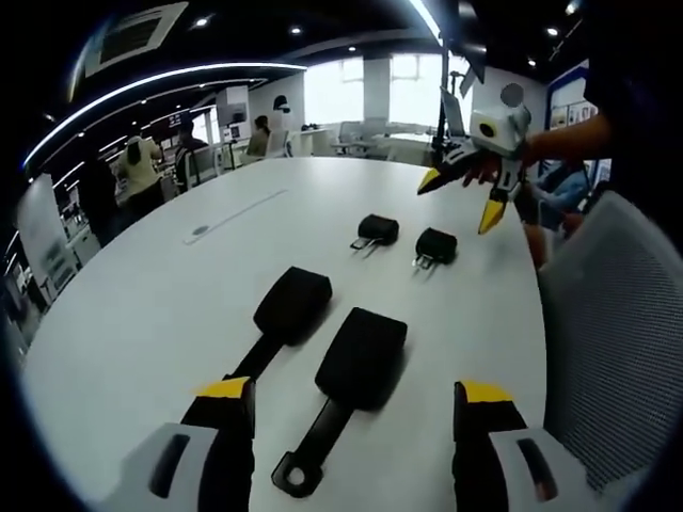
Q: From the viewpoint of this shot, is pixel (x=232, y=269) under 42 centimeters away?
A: yes
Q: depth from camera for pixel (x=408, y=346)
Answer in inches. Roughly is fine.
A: about 8 inches
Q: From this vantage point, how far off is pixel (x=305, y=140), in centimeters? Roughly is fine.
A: about 339 centimeters
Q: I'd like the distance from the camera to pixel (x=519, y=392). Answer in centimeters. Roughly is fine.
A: about 14 centimeters
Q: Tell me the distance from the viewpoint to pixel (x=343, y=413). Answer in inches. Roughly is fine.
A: about 6 inches
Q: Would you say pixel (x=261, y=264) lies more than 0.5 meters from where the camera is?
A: no
